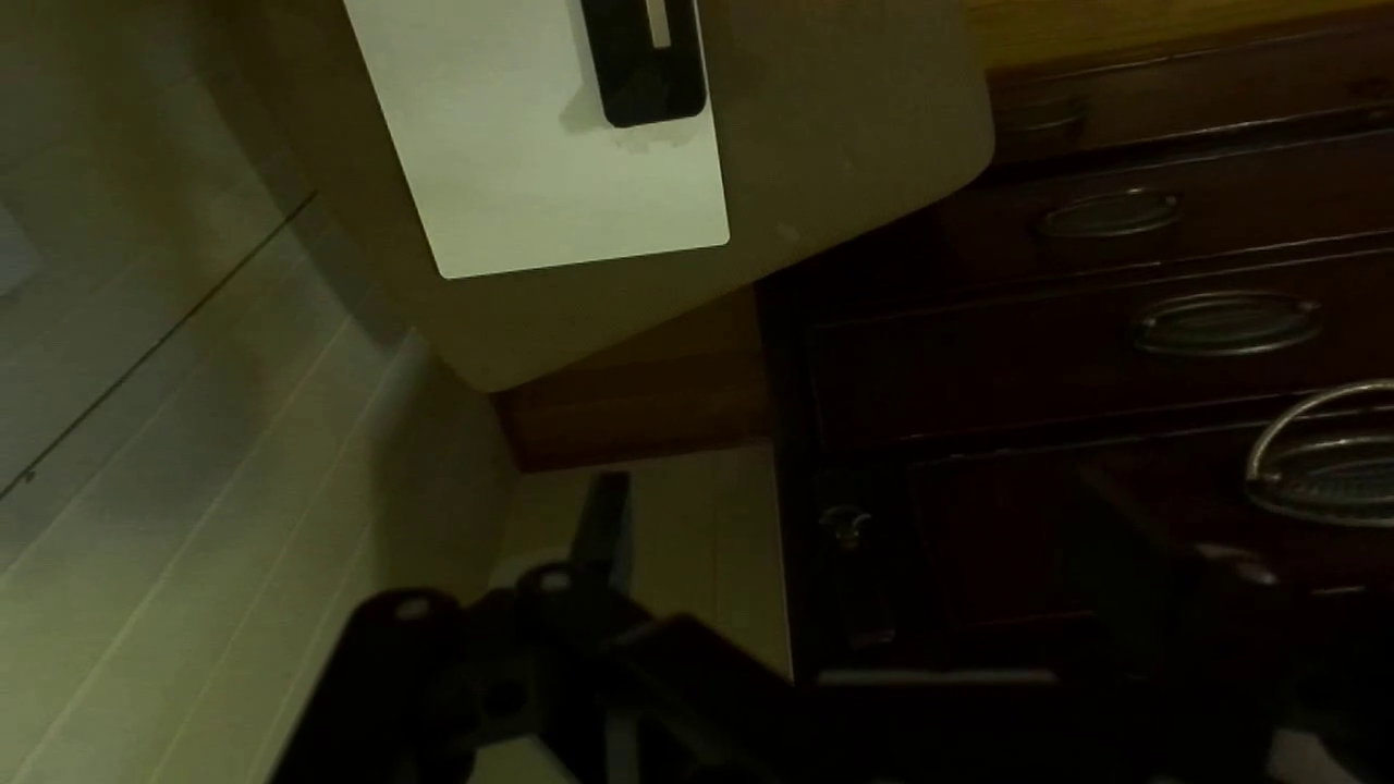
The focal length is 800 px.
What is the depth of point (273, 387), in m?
0.686
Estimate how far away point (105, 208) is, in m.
0.533
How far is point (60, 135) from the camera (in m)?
0.506
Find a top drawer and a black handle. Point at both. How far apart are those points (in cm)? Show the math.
Top drawer: at (1169, 94), depth ~ 71.0 cm
Black handle: at (650, 77), depth ~ 43.3 cm
Difference across the image ~ 45.3 cm
Depth difference = 71.0 - 43.3 = 27.7 cm
Straight-line distance = sqrt(difference across the image**2 + depth difference**2) = sqrt(45.3**2 + 27.7**2) = 53.1 cm
